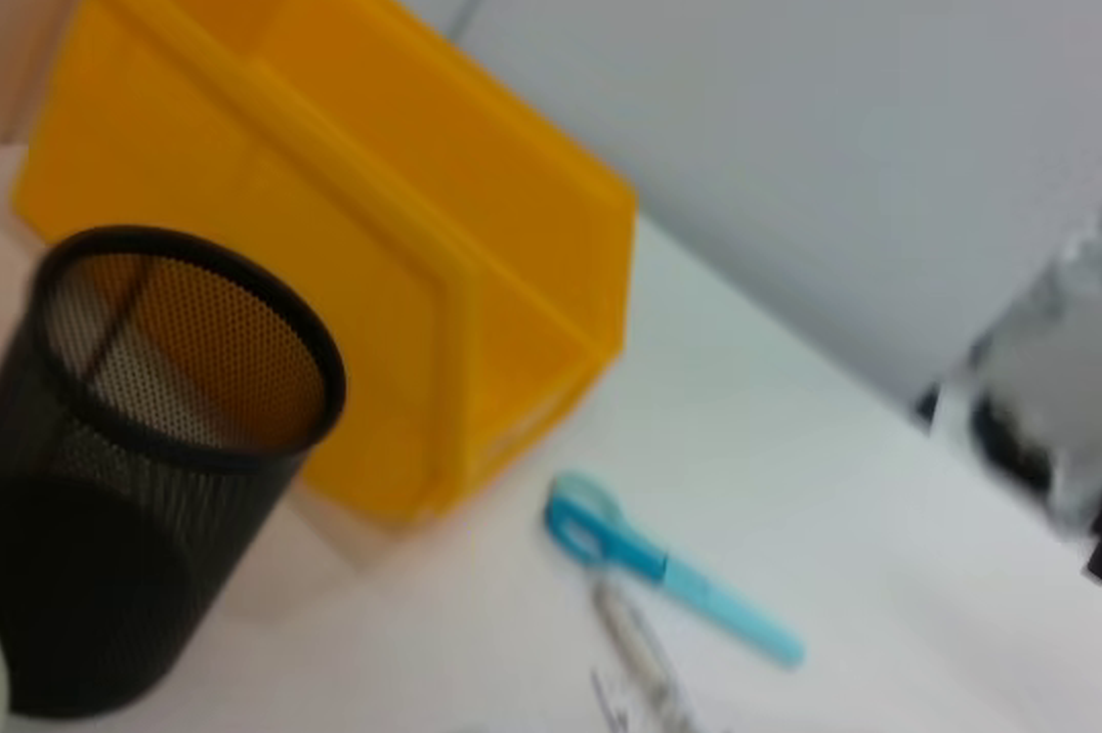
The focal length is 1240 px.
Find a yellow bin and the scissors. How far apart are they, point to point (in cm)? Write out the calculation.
Yellow bin: at (248, 99), depth ~ 40.8 cm
Scissors: at (584, 519), depth ~ 50.0 cm
Difference across the image ~ 19.6 cm
Depth difference = 50.0 - 40.8 = 9.2 cm
Straight-line distance = sqrt(difference across the image**2 + depth difference**2) = sqrt(19.6**2 + 9.2**2) = 21.7 cm
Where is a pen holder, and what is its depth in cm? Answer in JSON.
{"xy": [166, 390], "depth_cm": 36.8}
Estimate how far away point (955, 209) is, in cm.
78.8
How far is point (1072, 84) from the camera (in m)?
0.745
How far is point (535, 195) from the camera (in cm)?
51.1
